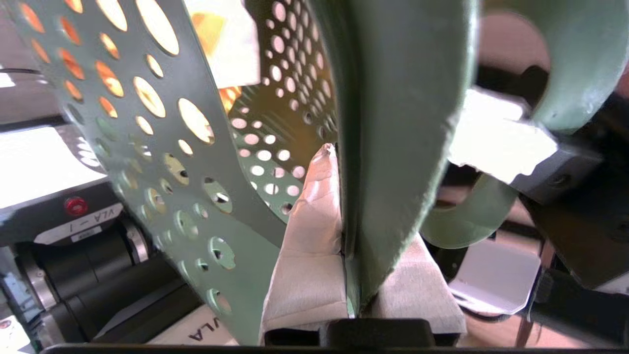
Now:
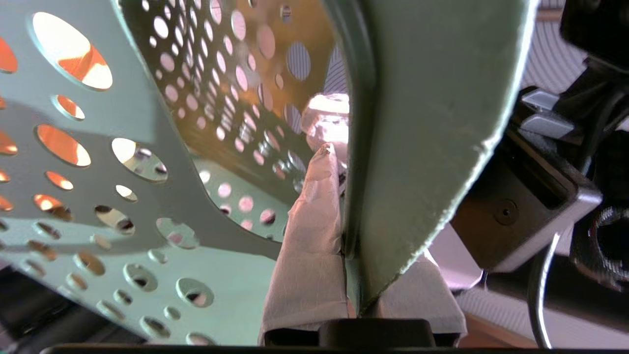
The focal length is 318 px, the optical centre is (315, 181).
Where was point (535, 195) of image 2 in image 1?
out of view
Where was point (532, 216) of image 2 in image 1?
out of view
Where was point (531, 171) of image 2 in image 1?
out of view
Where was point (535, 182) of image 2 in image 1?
out of view
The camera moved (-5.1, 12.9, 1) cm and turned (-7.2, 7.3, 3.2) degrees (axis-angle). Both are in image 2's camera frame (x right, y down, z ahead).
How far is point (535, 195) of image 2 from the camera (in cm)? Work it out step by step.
In image 1: out of view, so can't triangulate
Depth ≈ 13.5 cm
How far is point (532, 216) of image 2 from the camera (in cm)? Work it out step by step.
In image 1: out of view, so can't triangulate
Depth ≈ 13.6 cm
